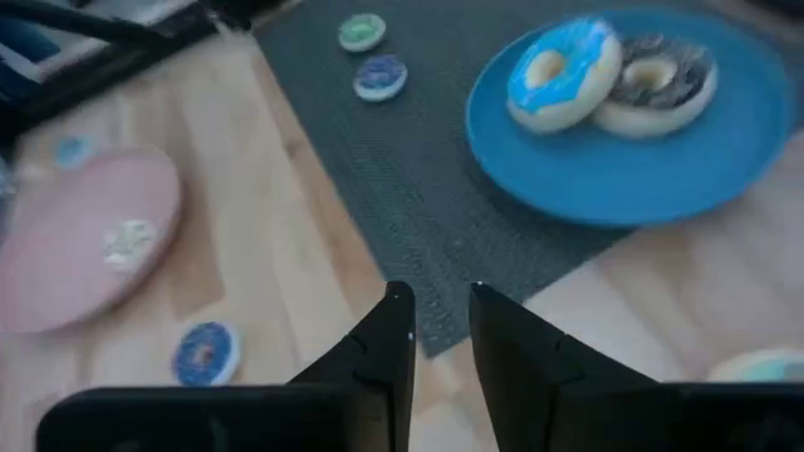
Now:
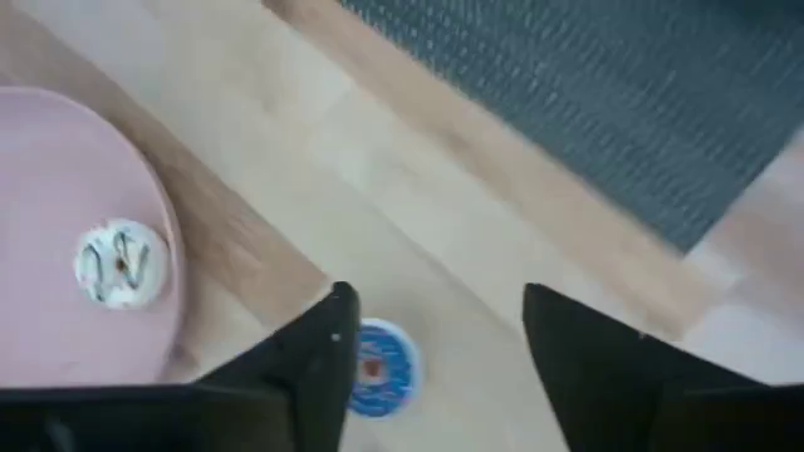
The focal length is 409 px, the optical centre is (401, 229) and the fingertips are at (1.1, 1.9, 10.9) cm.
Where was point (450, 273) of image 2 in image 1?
[288, 315]
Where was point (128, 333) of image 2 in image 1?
[97, 281]
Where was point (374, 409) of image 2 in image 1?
[188, 379]
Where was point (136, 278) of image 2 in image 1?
[129, 249]
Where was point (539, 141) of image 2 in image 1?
[379, 262]
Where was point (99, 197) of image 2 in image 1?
[149, 209]
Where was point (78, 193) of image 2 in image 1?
[141, 203]
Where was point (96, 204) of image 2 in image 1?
[143, 208]
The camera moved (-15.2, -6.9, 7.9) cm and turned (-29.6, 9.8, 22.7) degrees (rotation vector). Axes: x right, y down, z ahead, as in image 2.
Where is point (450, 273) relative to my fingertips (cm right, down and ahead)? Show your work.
Match in image 1: (288, 315)
Lens distortion: small
With the camera's turn undone = (288, 315) rotated by (29.6, -9.8, -22.7) degrees = (211, 158)
Parallax in x = 211 - 450 = -239 px
Pixels from centre = 211 - 401 = -190 px
Depth = (focal length * move right - pixels from centre * move ahead) / parallax = (409 * (-15.2) - (-190) * 7.9) / (-239) = (-6216.8 - (-1501)) / (-239) = -4715.8 / (-239) = 19.7 cm
Right of the camera = (x - centre x) * depth / focal length = (450 - 401) * 19.7 / 409 = 2.4 cm
Down from the camera = (y - centre y) * depth / focal length = (273 - 229) * 19.7 / 409 = 2.1 cm
From the fingertips = (right, down, depth) - fingertips = (2.4, 2.1, 19.7) - (1.1, 1.9, 10.9) = (1.3, 0.2, 8.8) cm
Is that point where the fingertips would close? no
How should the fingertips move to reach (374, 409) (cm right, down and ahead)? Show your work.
Match in image 1: (188, 379)
Lens distortion: small
With the camera's turn undone = (188, 379) rotated by (29.6, -9.8, -22.7) degrees = (154, 253)
Parallax in x = 154 - 374 = -220 px
Pixels from centre = 154 - 401 = -247 px
Depth = (focal length * move right - pixels from centre * move ahead) / parallax = (409 * (-15.2) - (-247) * 7.9) / (-220) = (-6216.8 - (-1951.3)) / (-220) = -4265.5 / (-220) = 19.4 cm
Right of the camera = (x - centre x) * depth / focal length = (374 - 401) * 19.4 / 409 = -1.3 cm
Down from the camera = (y - centre y) * depth / focal length = (409 - 229) * 19.4 / 409 = 8.5 cm
From the fingertips = (right, down, depth) - fingertips = (-1.3, 8.5, 19.4) - (1.1, 1.9, 10.9) = (-2.4, 6.6, 8.5) cm
Is that point where the fingertips would close? no
